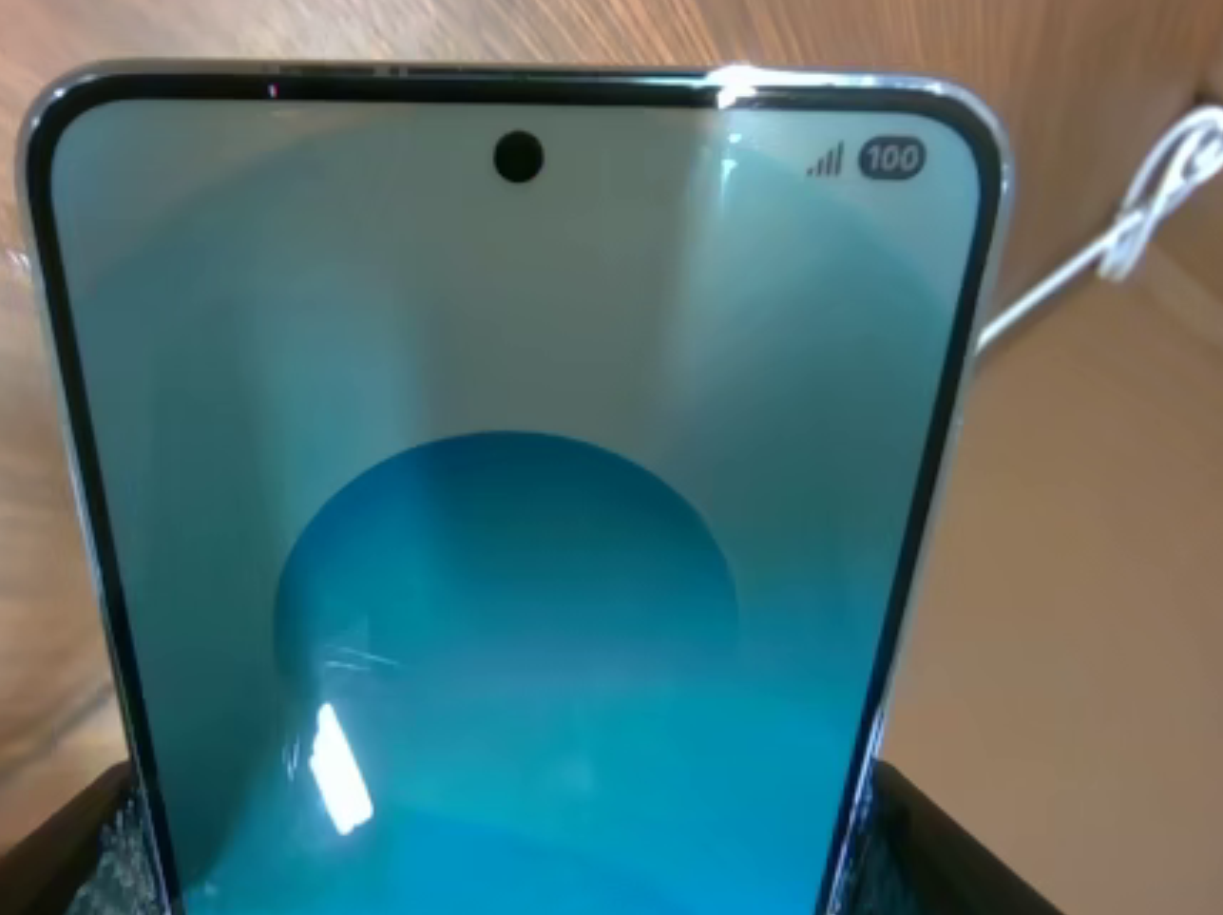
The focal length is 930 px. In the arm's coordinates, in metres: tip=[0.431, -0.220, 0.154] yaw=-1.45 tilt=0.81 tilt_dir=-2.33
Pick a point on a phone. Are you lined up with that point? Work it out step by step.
Phone: pixel (511, 329)
Where the gripper would land if it went straight down: (499, 811)
Error right in the image ≈ 0.015 m
Error up in the image ≈ 0.048 m
Image right, in the arm's axes = (cos(yaw), sin(yaw)) = (cos(-1.45), sin(-1.45)) = (0.121, -0.993)
Image up, in the arm's axes = (-sin(yaw), cos(yaw)) = (0.993, 0.121)
Move = error right × image right + error up × image up = 0.015 × (0.121, -0.993) + 0.048 × (0.993, 0.121) = (0.049, -0.009) m
Goal = tip + move = (0.431, -0.220) + (0.049, -0.009) = (0.480, -0.229) m
Distance to move = √(0.049² + (-0.009)²) = 0.050 m
Lined up (within 0.02 m)? 0.050 ≥ 0.02, so no
